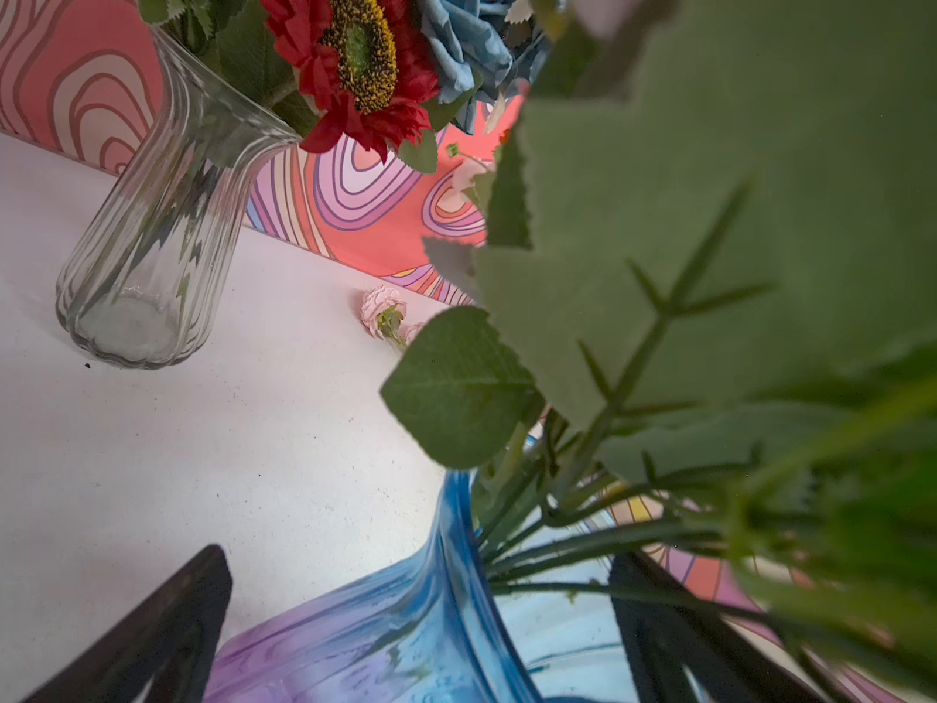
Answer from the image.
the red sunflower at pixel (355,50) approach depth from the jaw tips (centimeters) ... 15.3
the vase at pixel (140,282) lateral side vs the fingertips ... left
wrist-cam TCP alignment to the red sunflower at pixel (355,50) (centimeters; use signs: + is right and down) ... (-2.8, -12.0)
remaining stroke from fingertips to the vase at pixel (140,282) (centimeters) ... 19.7
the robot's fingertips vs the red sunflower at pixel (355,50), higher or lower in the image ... lower
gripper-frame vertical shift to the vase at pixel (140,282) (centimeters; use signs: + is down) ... -0.3
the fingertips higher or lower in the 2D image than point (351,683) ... higher
